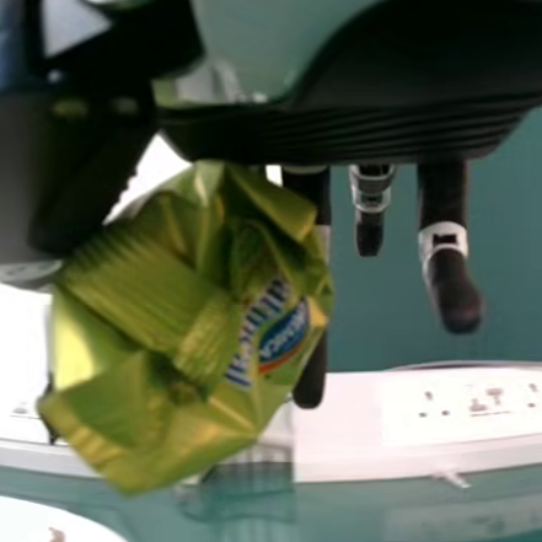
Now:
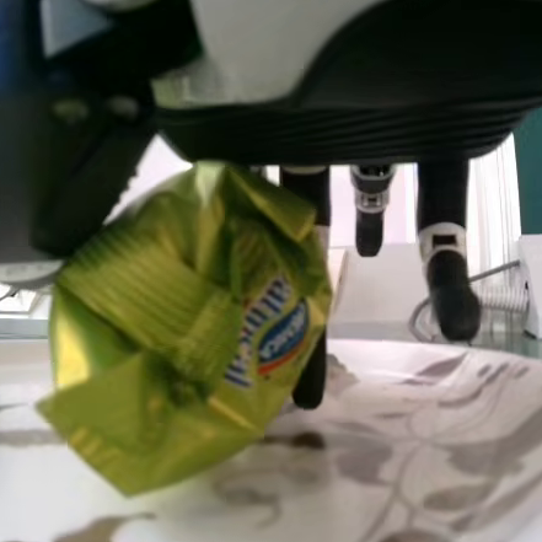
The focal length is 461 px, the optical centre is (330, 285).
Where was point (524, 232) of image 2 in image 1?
hidden
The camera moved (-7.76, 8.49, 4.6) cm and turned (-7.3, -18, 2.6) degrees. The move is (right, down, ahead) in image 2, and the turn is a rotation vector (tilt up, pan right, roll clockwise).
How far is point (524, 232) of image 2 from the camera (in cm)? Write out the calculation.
Match in image 1: hidden, so can't triangulate
Depth by eye ≈ 49.6 cm
